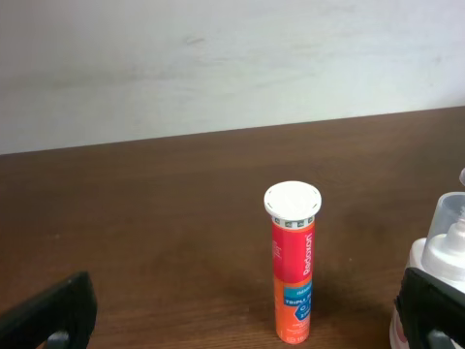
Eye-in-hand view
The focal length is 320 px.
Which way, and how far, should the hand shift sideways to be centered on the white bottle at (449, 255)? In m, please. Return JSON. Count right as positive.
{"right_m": 0.120}
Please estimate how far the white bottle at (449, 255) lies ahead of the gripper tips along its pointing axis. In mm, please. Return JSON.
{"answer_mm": 76}
